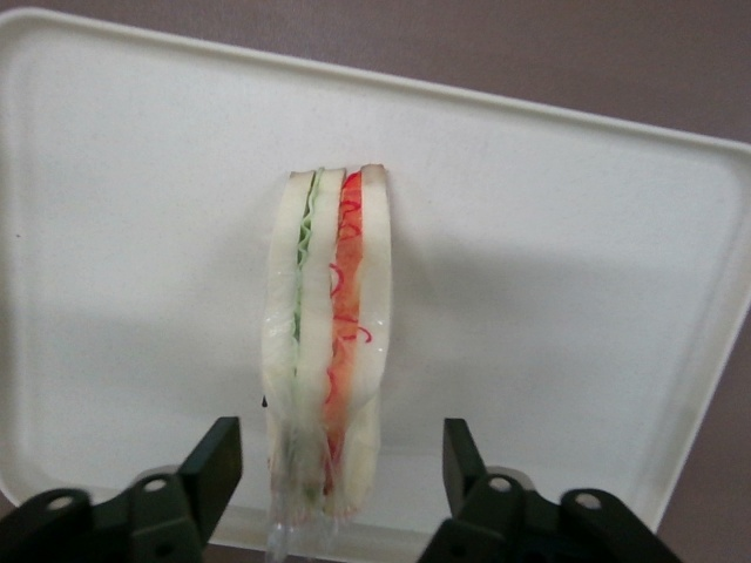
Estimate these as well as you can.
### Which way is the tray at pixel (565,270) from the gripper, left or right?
Right.

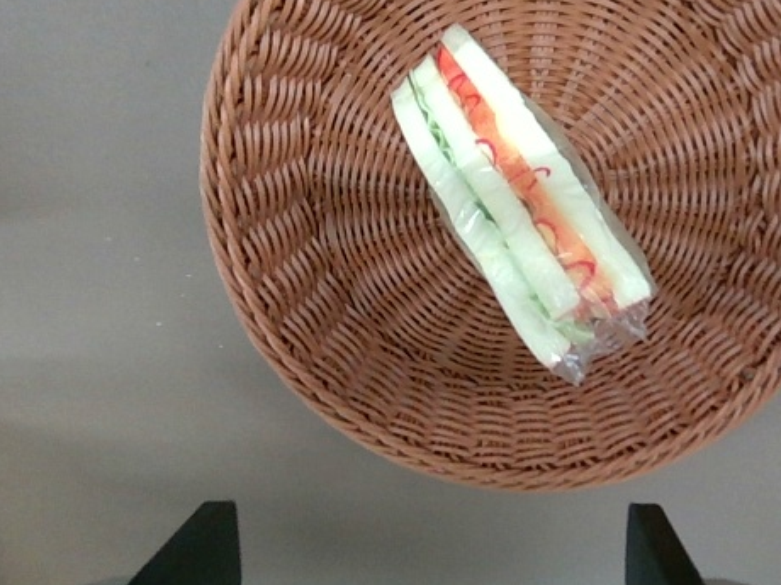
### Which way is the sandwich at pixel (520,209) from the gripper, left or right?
Right.

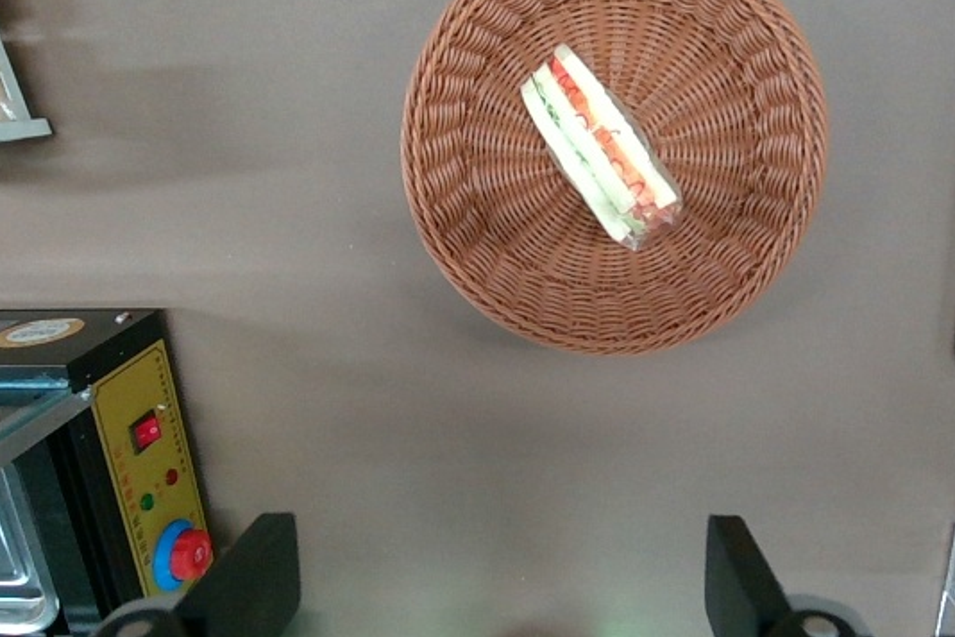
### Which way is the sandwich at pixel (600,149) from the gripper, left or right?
Right.

